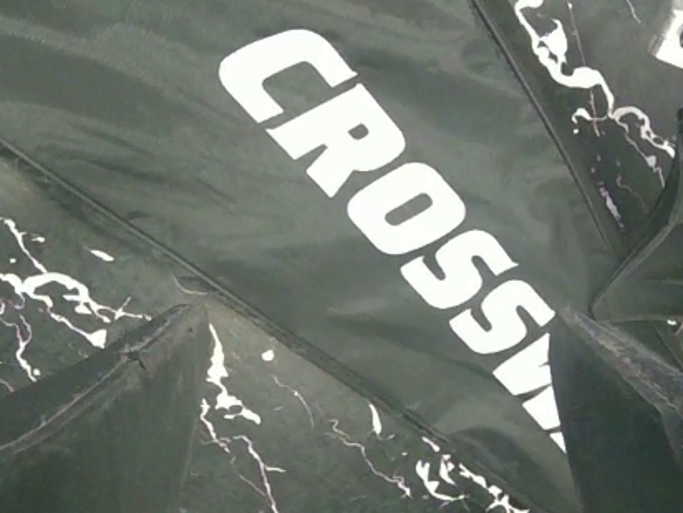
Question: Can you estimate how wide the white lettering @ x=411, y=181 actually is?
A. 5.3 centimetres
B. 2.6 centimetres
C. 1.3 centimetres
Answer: A

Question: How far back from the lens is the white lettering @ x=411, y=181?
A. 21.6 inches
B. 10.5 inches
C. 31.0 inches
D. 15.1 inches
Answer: D

